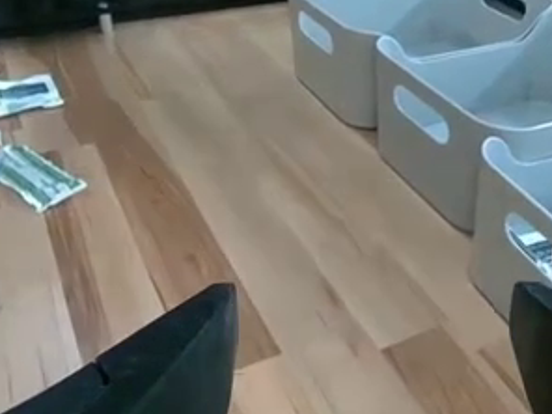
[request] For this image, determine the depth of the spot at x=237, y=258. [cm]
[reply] Somewhere near 35.1 centimeters.
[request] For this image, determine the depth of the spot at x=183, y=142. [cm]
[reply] Somewhere near 45.1 centimeters.
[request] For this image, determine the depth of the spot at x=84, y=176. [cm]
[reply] Somewhere near 41.6 centimeters.
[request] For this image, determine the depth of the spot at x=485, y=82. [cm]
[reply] Somewhere near 46.3 centimeters.
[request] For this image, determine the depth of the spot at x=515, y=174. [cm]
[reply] Somewhere near 32.3 centimeters.
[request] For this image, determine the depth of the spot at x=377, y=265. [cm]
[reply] Somewhere near 34.6 centimeters.
